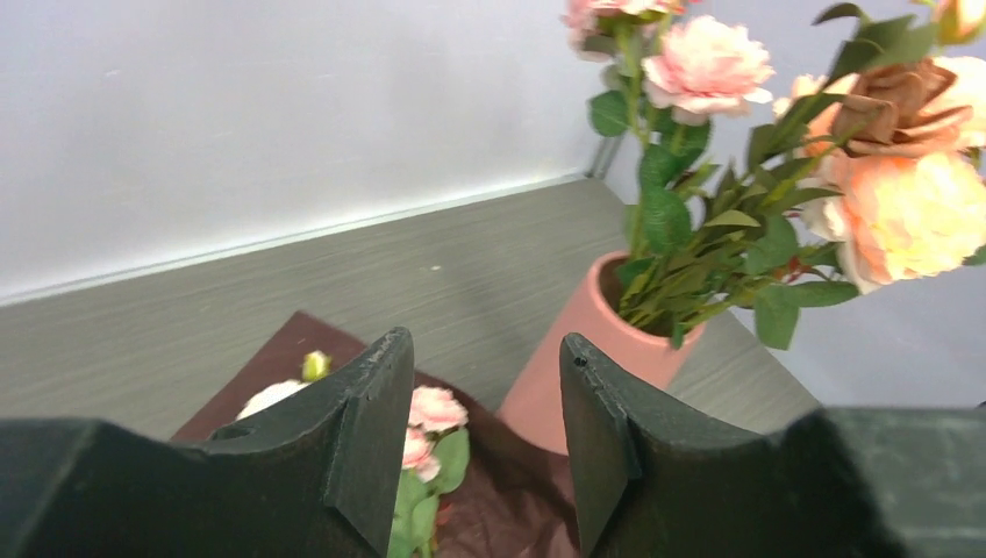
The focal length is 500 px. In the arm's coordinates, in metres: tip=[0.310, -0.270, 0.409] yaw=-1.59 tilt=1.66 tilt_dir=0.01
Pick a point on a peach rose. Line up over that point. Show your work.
Peach rose: pixel (905, 217)
Spot straight below the gripper: below the image
Gap right in the image ≈ 0.175 m
Gap up in the image ≈ 0.075 m
Image right, in the arm's axes = (cos(yaw), sin(yaw)) = (cos(-1.59), sin(-1.59)) = (-0.019, -1.000)
Image up, in the arm's axes = (-sin(yaw), cos(yaw)) = (1.000, -0.019)
Move = gap right · image right + gap up · image up = 0.175 · (-0.019, -1.000) + 0.075 · (1.000, -0.019) = (0.072, -0.176) m
Target = tip + move = (0.310, -0.270) + (0.072, -0.176) = (0.382, -0.446) m
Length of the move = √(0.072² + (-0.176)²) = 0.190 m
Lined up before the move (within 0.02 m)? 0.190 ≥ 0.02, so no
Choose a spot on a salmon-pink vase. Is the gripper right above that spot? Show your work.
Salmon-pink vase: pixel (642, 351)
Spot straight below the gripper: below the image
Gap right in the image ≈ 0.130 m
Gap up in the image ≈ 0.109 m
Image right, in the arm's axes = (cos(yaw), sin(yaw)) = (cos(-1.59), sin(-1.59)) = (-0.019, -1.000)
Image up, in the arm's axes = (-sin(yaw), cos(yaw)) = (1.000, -0.019)
Move = gap right · image right + gap up · image up = 0.130 · (-0.019, -1.000) + 0.109 · (1.000, -0.019) = (0.107, -0.132) m
Target = tip + move = (0.310, -0.270) + (0.107, -0.132) = (0.417, -0.402) m
Length of the move = √(0.107² + (-0.132)²) = 0.170 m
Lined up (within 0.02 m)? 0.170 ≥ 0.02, so no
